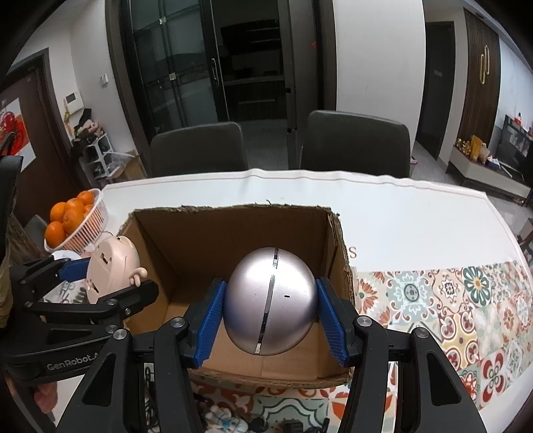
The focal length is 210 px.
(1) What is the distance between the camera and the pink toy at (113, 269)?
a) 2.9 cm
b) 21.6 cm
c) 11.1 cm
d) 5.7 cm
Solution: c) 11.1 cm
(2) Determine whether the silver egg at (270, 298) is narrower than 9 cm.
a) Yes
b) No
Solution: a) Yes
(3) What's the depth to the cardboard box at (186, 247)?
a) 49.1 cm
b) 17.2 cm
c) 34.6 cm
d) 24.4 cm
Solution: d) 24.4 cm
